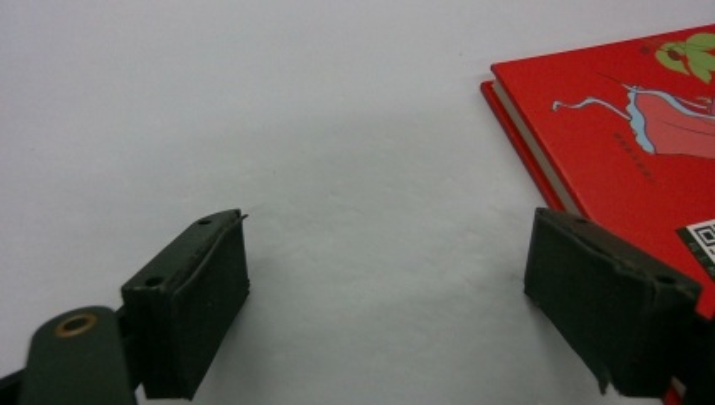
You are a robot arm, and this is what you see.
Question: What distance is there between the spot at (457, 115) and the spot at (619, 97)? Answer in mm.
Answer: 52

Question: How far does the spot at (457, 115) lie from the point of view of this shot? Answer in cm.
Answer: 13.2

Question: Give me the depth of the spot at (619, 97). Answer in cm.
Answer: 12.0

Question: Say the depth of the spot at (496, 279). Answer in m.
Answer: 0.102

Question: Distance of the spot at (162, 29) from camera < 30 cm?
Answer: Yep.

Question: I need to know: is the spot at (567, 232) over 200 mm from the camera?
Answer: Nope.

